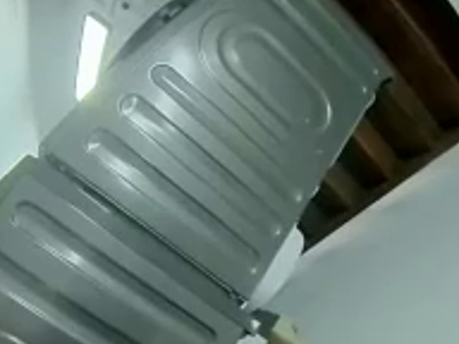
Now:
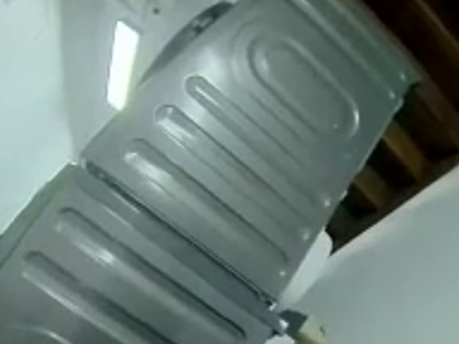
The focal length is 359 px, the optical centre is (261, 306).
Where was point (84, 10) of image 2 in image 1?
[53, 4]
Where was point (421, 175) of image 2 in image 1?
[392, 174]
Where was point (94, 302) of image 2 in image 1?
[56, 303]
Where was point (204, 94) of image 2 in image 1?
[172, 85]
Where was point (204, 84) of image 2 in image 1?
[172, 75]
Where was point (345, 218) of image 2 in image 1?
[316, 216]
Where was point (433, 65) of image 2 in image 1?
[404, 64]
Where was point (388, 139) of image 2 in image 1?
[359, 137]
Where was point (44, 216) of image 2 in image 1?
[1, 210]
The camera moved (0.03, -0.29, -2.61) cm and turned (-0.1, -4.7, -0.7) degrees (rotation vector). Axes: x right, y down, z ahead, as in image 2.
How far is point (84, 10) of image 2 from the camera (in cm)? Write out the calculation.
Same point in image 1: (53, 4)
Lens distortion: too large to triangulate
Depth ≈ 203.8 cm
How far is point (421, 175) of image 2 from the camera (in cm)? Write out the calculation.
Same point in image 1: (392, 174)
Lens distortion: too large to triangulate
Depth ≈ 180.5 cm
